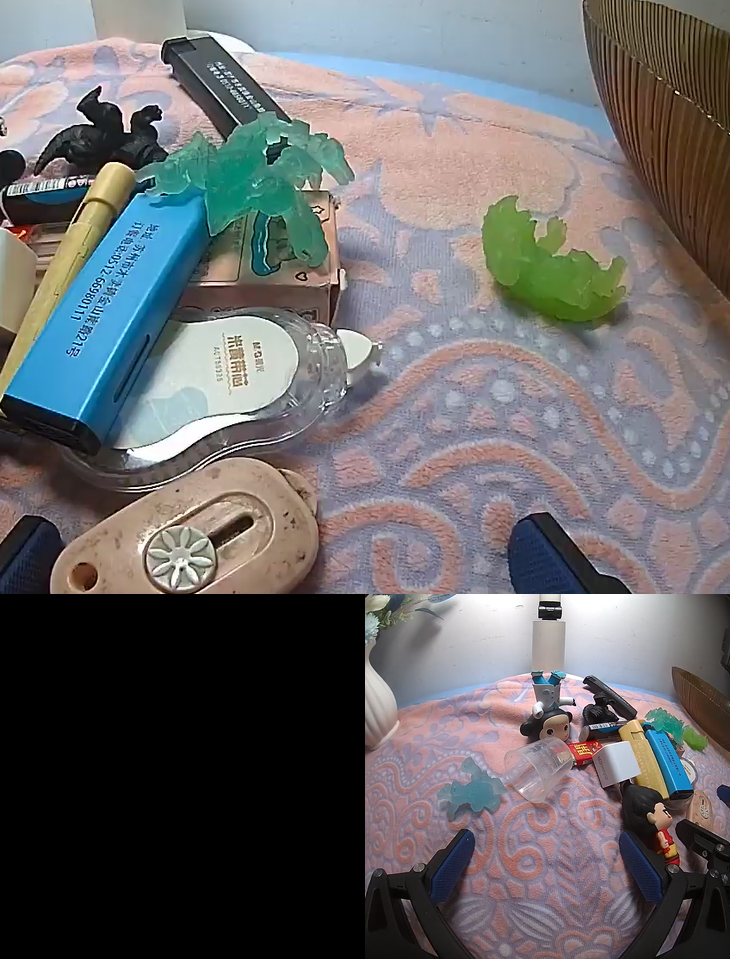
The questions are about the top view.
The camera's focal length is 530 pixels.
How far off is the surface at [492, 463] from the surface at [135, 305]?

A string stretched from the surface at [135, 305] to the surface at [492, 463] would measure 90 millimetres.

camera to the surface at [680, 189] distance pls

Measured from the camera, the surface at [680, 189] is 140 millimetres away.

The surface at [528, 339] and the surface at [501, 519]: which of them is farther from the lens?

Of the two, the surface at [528, 339] and the surface at [501, 519], the farther is the surface at [528, 339].

